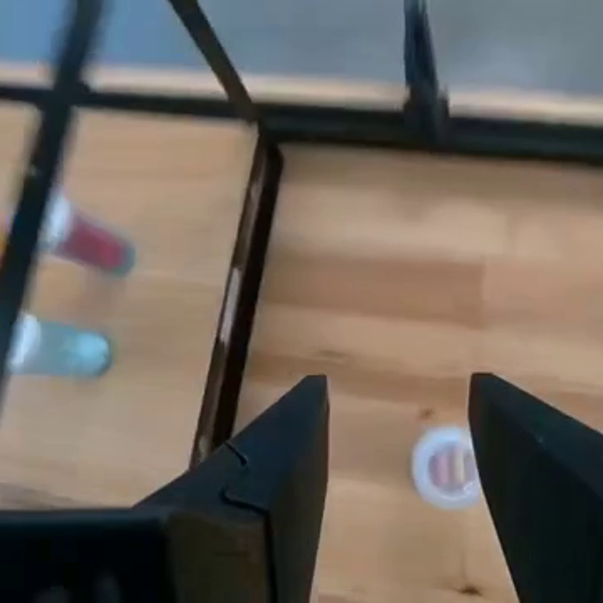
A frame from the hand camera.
gripper translation to the white-capped bottle:
3.7 centimeters to the right, 12.5 centimeters down and 14.0 centimeters forward
